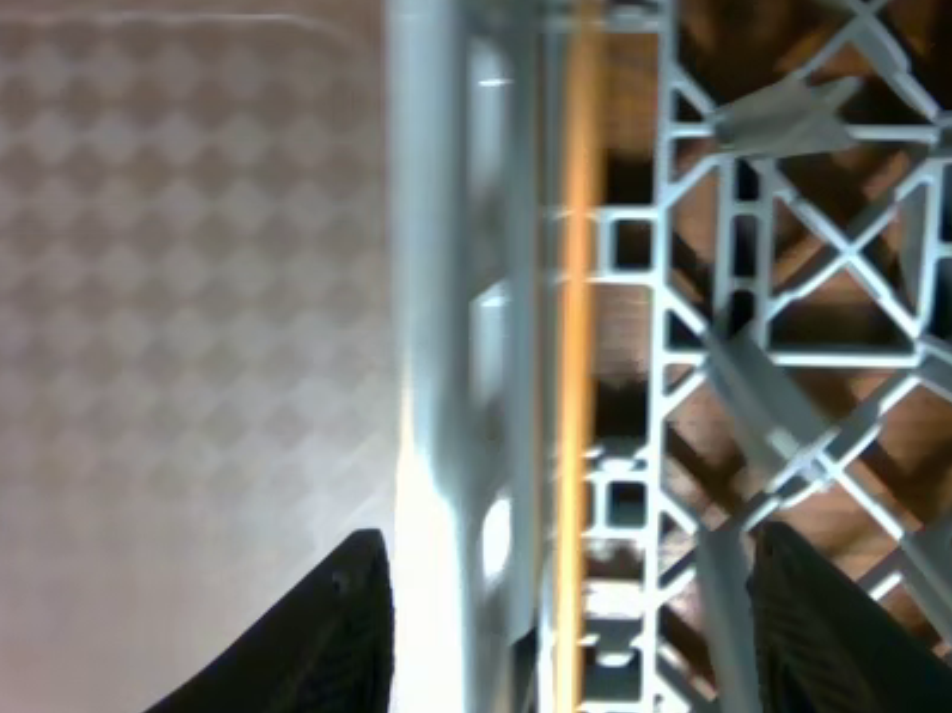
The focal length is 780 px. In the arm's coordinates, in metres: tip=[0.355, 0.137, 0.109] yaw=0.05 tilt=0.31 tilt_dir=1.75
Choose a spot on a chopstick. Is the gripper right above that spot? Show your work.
Chopstick: at (580, 240)
Where the gripper would land: (592, 394)
Error right in the picture ≈ -0.003 m
Error up in the picture ≈ 0.039 m
Picture right, in the arm's axes = (cos(yaw), sin(yaw)) = (cos(0.05), sin(0.05)) = (0.999, 0.050)
Picture up, in the arm's axes = (-sin(yaw), cos(yaw)) = (-0.050, 0.999)
Move = error right · picture right + error up · picture up = -0.003 · (0.999, 0.050) + 0.039 · (-0.050, 0.999) = (-0.005, 0.039) m
New position = tip + move = (0.355, 0.137) + (-0.005, 0.039) = (0.350, 0.176) m
Distance to move = √((-0.005)² + 0.039²) = 0.039 m
Lined up (within 0.02 m)? 0.039 ≥ 0.02, so no
